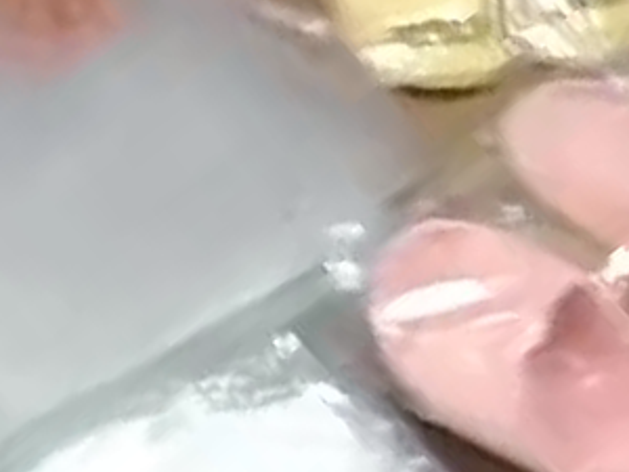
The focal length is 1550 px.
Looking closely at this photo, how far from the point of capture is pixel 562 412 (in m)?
0.802

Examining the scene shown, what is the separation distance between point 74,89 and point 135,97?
4.3 cm

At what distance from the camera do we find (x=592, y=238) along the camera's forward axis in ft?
2.844

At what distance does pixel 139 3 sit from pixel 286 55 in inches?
4.28

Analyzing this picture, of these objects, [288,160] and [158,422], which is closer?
[158,422]

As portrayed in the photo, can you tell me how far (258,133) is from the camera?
1024mm

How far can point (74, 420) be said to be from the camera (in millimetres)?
828

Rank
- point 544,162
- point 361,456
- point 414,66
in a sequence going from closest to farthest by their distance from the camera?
point 361,456 < point 544,162 < point 414,66

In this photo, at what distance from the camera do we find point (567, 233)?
87.4 cm

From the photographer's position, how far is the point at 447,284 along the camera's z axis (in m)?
0.832

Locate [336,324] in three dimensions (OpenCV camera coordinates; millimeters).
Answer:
(12, 49, 875)

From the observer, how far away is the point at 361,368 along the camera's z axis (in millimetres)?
862

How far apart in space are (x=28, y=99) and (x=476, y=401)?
0.404 meters

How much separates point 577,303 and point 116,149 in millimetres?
376

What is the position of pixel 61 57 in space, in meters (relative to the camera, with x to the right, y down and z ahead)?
(-0.171, -0.120, 1.048)

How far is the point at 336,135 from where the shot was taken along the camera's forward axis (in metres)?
1.007

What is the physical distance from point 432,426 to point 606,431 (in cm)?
10.3

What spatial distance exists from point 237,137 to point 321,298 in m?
0.184

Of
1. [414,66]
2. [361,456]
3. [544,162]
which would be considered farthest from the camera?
[414,66]

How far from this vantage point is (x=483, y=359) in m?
0.819

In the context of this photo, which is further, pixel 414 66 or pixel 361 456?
pixel 414 66

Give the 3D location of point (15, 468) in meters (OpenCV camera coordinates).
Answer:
(-0.154, 0.120, 0.810)
